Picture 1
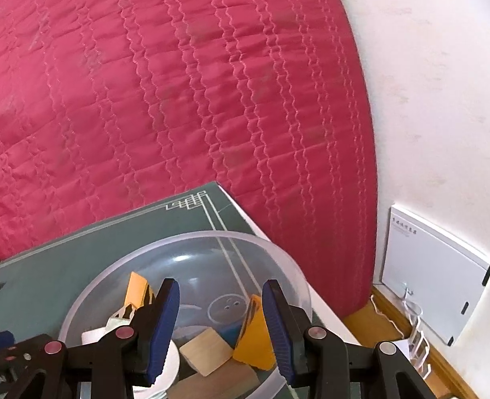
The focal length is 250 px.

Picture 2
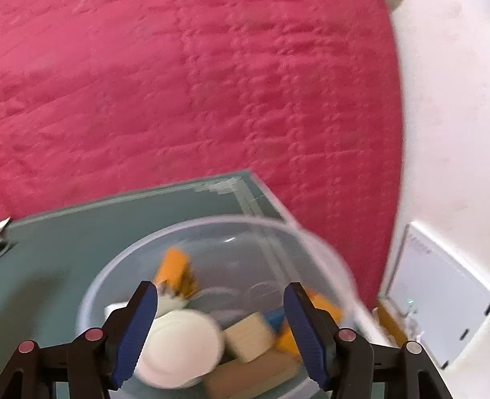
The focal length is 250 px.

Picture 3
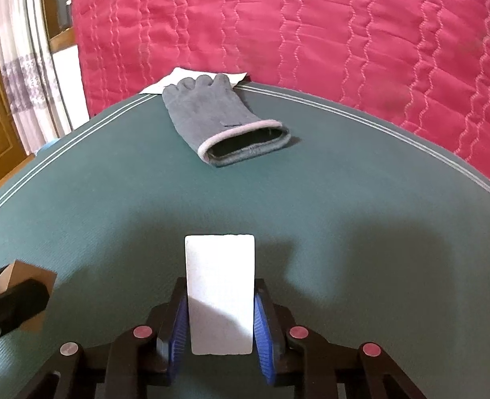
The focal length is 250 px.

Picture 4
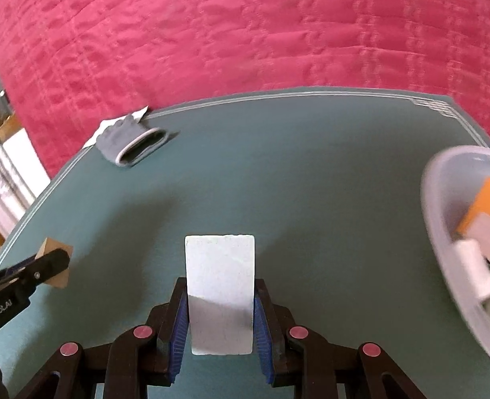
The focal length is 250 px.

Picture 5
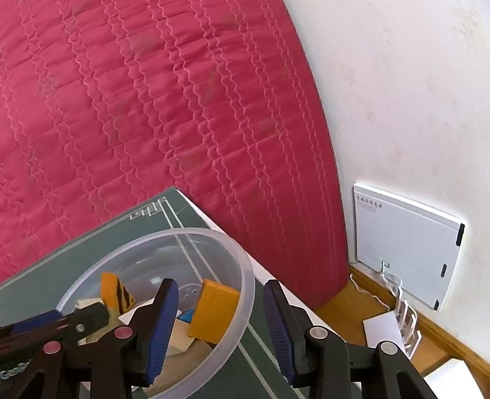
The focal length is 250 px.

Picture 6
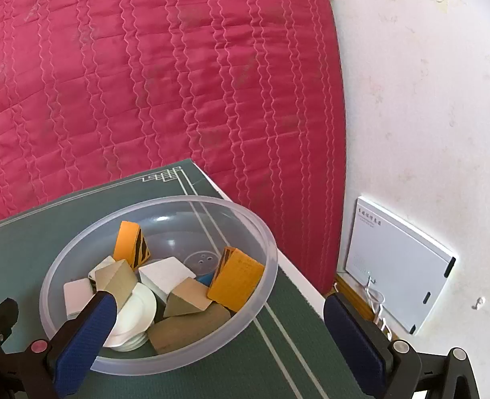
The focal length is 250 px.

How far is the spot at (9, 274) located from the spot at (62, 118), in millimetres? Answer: 350 millimetres.
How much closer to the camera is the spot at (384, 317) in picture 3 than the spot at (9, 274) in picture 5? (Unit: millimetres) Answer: 273 millimetres.
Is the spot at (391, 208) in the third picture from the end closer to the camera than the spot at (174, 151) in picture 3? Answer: Yes.
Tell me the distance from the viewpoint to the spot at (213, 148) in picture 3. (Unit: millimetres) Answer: 198 millimetres.
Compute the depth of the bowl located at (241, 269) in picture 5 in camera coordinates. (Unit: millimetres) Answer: 192 millimetres.
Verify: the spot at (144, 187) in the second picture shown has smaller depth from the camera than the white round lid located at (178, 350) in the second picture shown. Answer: No.
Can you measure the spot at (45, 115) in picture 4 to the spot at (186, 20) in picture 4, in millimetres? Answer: 524 millimetres.
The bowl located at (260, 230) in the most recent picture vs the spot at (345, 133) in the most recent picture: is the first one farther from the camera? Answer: No.
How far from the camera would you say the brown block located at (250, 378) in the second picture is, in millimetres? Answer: 124 millimetres.
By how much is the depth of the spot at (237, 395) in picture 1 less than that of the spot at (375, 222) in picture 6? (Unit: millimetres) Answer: 604 millimetres.
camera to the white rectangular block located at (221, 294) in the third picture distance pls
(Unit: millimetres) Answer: 99 millimetres.
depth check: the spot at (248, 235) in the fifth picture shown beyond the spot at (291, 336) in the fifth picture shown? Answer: Yes.
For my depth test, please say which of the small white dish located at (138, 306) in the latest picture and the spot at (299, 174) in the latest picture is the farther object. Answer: The spot at (299, 174) in the latest picture.
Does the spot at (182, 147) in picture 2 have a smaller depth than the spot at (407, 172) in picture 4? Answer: No.
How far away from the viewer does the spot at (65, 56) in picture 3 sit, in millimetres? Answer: 1060 millimetres.
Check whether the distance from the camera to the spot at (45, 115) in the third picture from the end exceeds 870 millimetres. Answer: No.
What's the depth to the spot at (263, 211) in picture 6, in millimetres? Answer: 691 millimetres.
